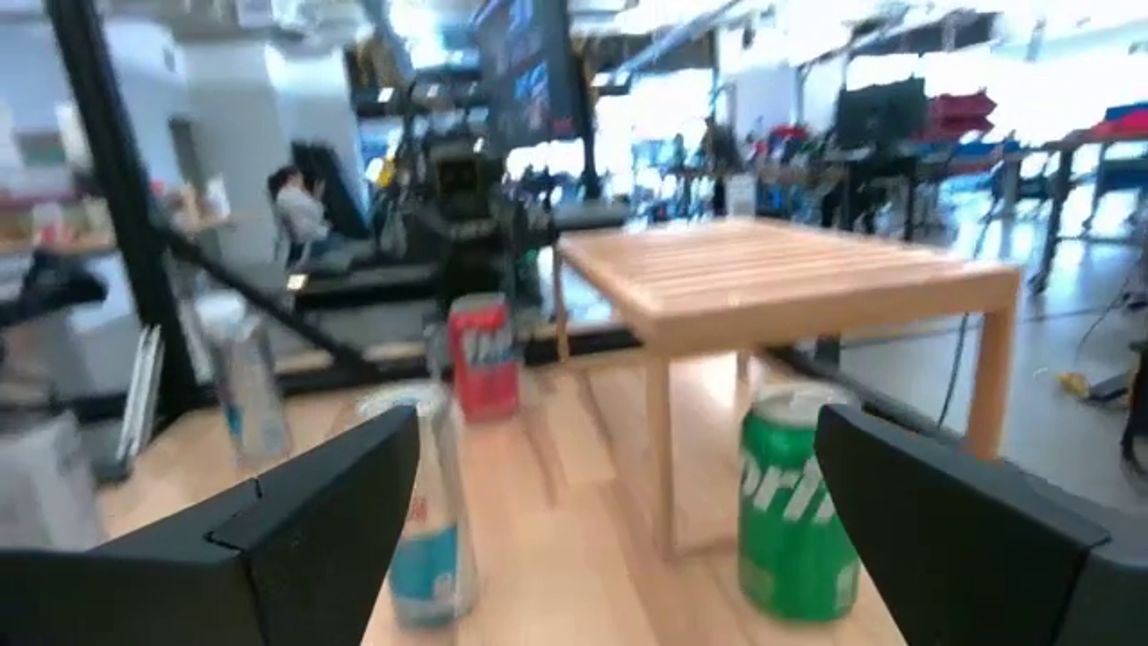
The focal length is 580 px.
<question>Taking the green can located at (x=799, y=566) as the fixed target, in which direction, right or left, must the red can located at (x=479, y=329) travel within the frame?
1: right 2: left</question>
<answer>1</answer>
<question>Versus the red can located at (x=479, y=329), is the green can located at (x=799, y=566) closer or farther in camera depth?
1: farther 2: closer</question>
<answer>2</answer>
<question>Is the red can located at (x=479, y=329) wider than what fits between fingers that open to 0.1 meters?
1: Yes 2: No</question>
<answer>2</answer>
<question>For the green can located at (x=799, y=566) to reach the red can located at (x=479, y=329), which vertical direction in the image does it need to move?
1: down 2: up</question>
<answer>2</answer>
